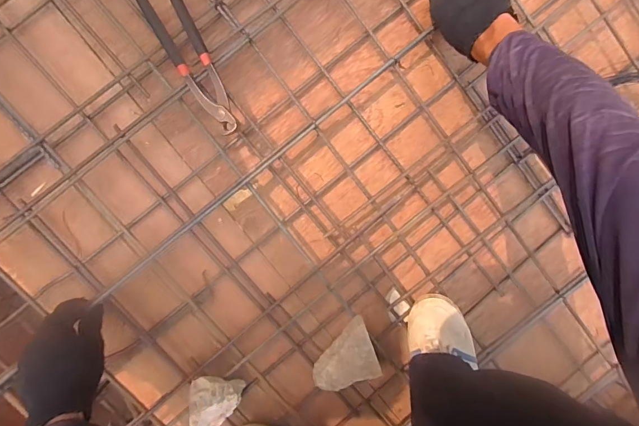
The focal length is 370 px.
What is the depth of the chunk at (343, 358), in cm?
54.2
